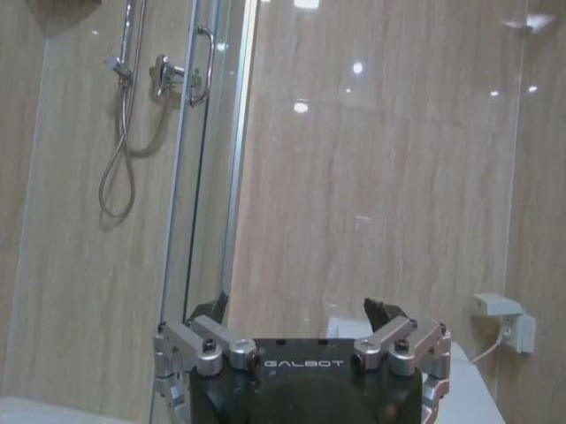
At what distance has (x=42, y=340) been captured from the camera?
1089 millimetres

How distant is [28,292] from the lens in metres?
1.12

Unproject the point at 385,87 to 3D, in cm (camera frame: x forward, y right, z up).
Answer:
(112.4, 39.9, 37.7)

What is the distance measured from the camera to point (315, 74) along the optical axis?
114.1 cm

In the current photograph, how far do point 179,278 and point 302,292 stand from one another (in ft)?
1.75

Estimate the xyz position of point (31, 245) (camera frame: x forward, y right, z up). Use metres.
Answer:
(1.133, -0.989, -0.087)

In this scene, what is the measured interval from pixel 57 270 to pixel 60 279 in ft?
0.09

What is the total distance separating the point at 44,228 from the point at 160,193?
1.534 feet

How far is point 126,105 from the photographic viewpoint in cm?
114.5

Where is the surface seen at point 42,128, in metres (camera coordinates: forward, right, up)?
(1.161, -0.968, 0.264)

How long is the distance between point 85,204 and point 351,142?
3.500 ft

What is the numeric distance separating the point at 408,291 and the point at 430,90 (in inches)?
23.30

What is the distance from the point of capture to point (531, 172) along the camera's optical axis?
102.2 cm

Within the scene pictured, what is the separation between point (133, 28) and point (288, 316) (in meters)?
1.03

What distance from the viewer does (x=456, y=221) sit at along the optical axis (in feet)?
3.53

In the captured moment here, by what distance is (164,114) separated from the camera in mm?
1153

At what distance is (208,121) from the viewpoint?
709mm

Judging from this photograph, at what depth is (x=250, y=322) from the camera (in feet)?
3.47
